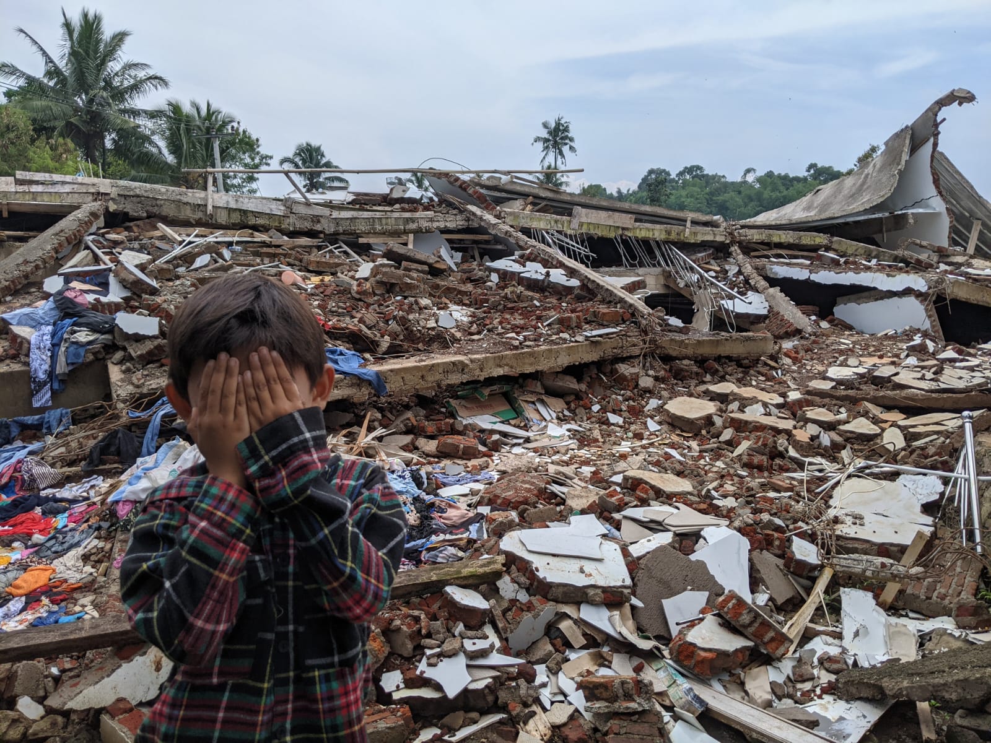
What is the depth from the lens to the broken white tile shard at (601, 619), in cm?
312.9
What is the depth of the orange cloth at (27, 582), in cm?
326.0
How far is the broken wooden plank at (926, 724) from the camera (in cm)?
261.1
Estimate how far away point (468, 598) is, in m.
2.984
